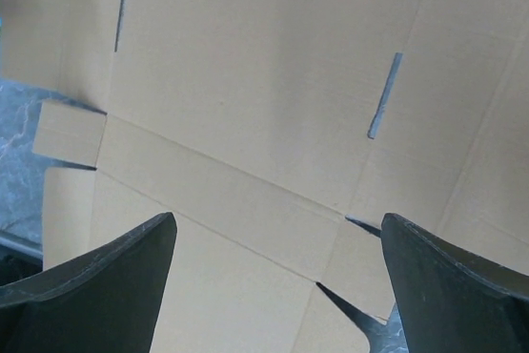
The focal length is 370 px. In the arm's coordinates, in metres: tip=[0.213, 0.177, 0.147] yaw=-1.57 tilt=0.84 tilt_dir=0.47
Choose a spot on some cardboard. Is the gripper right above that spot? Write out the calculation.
Cardboard: at (238, 92)
Spot straight below the gripper: (363, 173)
Error right in the image ~ -0.102 m
Error up in the image ~ 0.060 m
Image right, in the arm's axes = (cos(yaw), sin(yaw)) = (cos(-1.57), sin(-1.57)) = (0.001, -1.000)
Image up, in the arm's axes = (-sin(yaw), cos(yaw)) = (1.000, 0.001)
Move = error right * image right + error up * image up = -0.102 * (0.001, -1.000) + 0.060 * (1.000, 0.001) = (0.060, 0.102) m
Goal = tip + move = (0.213, 0.177) + (0.060, 0.102) = (0.273, 0.279) m
Length of the move = sqrt(0.060**2 + 0.102**2) = 0.118 m
Lined up (within 0.02 m)? 0.118 >= 0.02, so no
